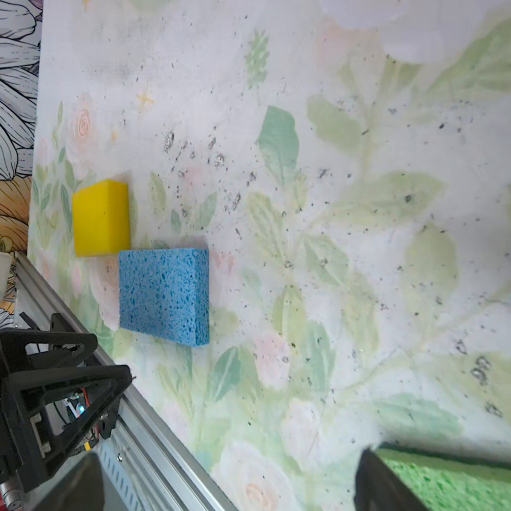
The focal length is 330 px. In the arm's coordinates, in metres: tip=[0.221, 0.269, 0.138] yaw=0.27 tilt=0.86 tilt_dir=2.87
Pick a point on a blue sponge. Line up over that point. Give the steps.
Blue sponge: pixel (164, 277)
Where the gripper would land: (383, 366)
Gap right in the picture ≈ -0.181 m
Gap up in the picture ≈ 0.040 m
Picture right, in the arm's axes = (cos(yaw), sin(yaw)) = (cos(0.27), sin(0.27)) = (0.964, 0.267)
Picture up, in the arm's axes = (-sin(yaw), cos(yaw)) = (-0.267, 0.964)
Move = gap right * picture right + gap up * picture up = -0.181 * (0.964, 0.267) + 0.040 * (-0.267, 0.964) = (-0.185, -0.010) m
Target = tip + move = (0.221, 0.269) + (-0.185, -0.010) = (0.036, 0.259) m
Distance to move = sqrt((-0.185)^2 + (-0.010)^2) = 0.185 m
Lined up before moving (within 0.02 m)? 0.185 >= 0.02, so no
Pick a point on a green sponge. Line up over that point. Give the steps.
Green sponge: pixel (491, 504)
Where the gripper would land: (383, 366)
Gap right in the picture ≈ 0.051 m
Gap up in the picture ≈ -0.040 m
Picture right, in the arm's axes = (cos(yaw), sin(yaw)) = (cos(0.27), sin(0.27)) = (0.964, 0.267)
Picture up, in the arm's axes = (-sin(yaw), cos(yaw)) = (-0.267, 0.964)
Move = gap right * picture right + gap up * picture up = 0.051 * (0.964, 0.267) + (-0.040) * (-0.267, 0.964) = (0.060, -0.025) m
Target = tip + move = (0.221, 0.269) + (0.060, -0.025) = (0.281, 0.244) m
Distance to move = sqrt(0.060^2 + (-0.025)^2) = 0.065 m
Lined up before moving (within 0.02 m)? 0.065 >= 0.02, so no
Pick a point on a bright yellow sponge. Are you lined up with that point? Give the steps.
Bright yellow sponge: pixel (101, 203)
Where the gripper would land: (383, 366)
Gap right in the picture ≈ -0.272 m
Gap up in the picture ≈ 0.108 m
Picture right, in the arm's axes = (cos(yaw), sin(yaw)) = (cos(0.27), sin(0.27)) = (0.964, 0.267)
Picture up, in the arm's axes = (-sin(yaw), cos(yaw)) = (-0.267, 0.964)
Move = gap right * picture right + gap up * picture up = -0.272 * (0.964, 0.267) + 0.108 * (-0.267, 0.964) = (-0.291, 0.031) m
Target = tip + move = (0.221, 0.269) + (-0.291, 0.031) = (-0.070, 0.300) m
Distance to move = sqrt((-0.291)^2 + 0.031^2) = 0.293 m
Lined up (within 0.02 m)? 0.293 >= 0.02, so no
